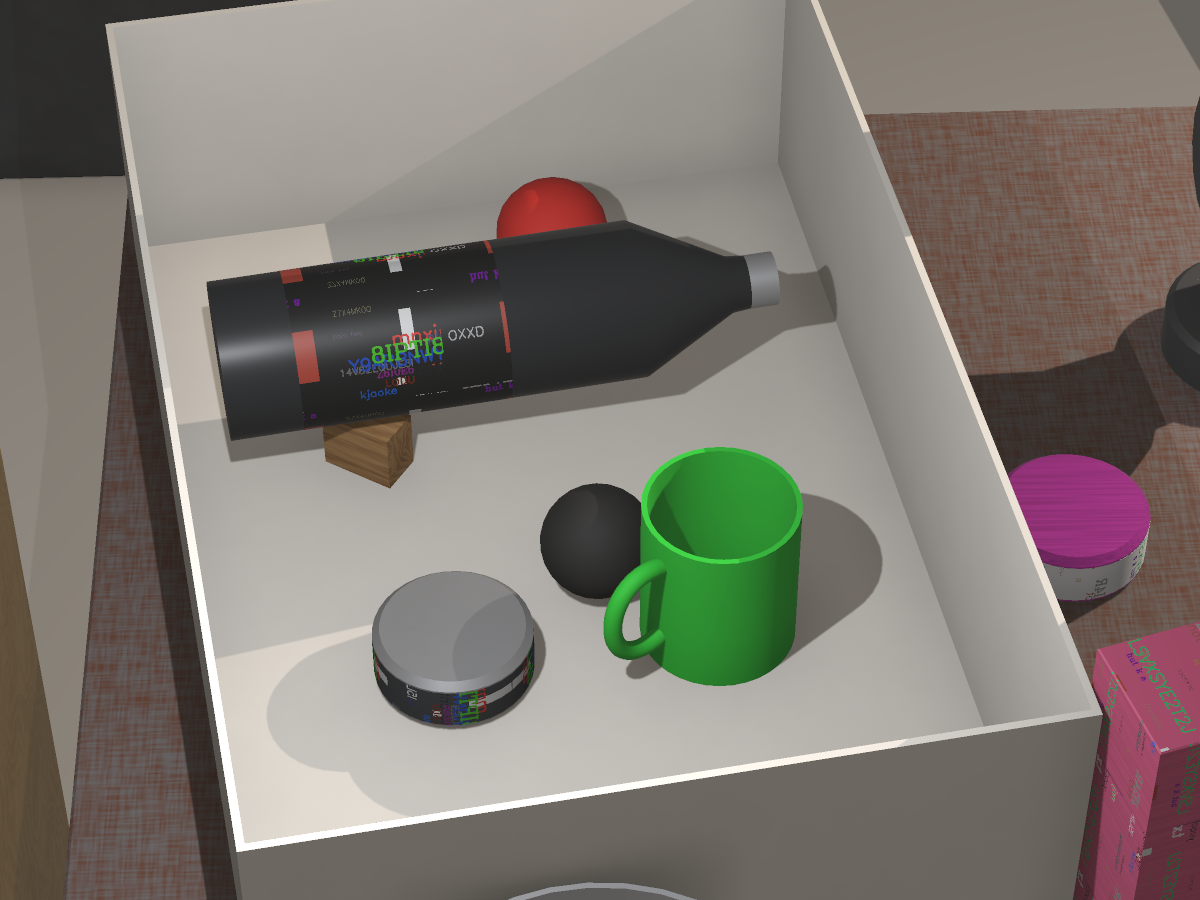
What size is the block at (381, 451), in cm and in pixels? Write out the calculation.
Actual size ≈ 5.1 cm
Edge pixels: (325, 457), (412, 449)
Apparent size = √((412 - 325)² + (457 - 449)²) = 87 px
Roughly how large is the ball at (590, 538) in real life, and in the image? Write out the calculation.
Actual size ≈ 6.0 cm
Edge pixels: (590, 484), (590, 597)
Apparent size = 597 - 484 = 113 px
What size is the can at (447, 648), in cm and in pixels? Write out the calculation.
Actual size ≈ 8.4 cm
Edge pixels: (372, 648), (533, 648)
Apparent size = 533 - 372 = 161 px
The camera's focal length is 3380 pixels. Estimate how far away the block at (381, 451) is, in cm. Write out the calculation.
Distance = focal length · actual size / apparent size = 3380 · 5.1 / 87 = 198.1 cm
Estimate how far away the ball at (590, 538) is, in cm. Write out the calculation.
Distance = focal length · actual size / apparent size = 3380 · 6.0 / 113 = 179.5 cm
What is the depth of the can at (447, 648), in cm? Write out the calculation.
Distance = focal length · actual size / apparent size = 3380 · 8.4 / 161 = 176.3 cm
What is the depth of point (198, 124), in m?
1.972
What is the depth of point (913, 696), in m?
1.781
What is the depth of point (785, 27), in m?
2.005
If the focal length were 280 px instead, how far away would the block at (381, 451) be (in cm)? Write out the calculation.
Distance = focal length · actual size / apparent size = 280 · 5.1 / 87 = 16.4 cm
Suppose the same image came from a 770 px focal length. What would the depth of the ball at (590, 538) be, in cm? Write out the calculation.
Distance = focal length · actual size / apparent size = 770 · 6.0 / 113 = 40.9 cm
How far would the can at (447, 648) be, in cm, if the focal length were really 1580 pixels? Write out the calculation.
Distance = focal length · actual size / apparent size = 1580 · 8.4 / 161 = 82.4 cm
